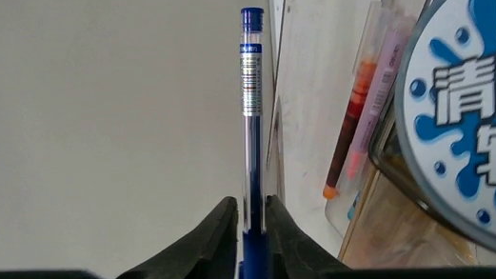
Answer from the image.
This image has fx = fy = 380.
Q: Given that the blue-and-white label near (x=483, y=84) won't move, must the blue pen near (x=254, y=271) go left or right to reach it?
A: right
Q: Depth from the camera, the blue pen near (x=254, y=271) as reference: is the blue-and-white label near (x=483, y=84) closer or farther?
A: closer
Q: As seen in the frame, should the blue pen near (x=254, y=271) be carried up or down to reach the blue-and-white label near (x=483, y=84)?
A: up
